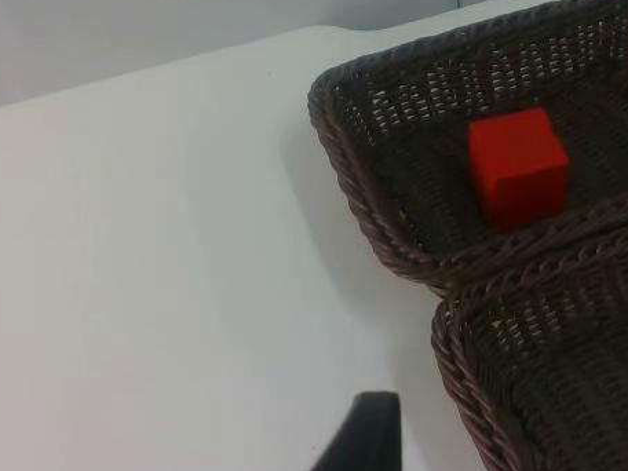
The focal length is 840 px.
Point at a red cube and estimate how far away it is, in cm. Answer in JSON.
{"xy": [519, 160], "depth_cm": 50.8}
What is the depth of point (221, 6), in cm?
66.7
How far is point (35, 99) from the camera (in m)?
0.662
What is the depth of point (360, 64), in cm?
56.8
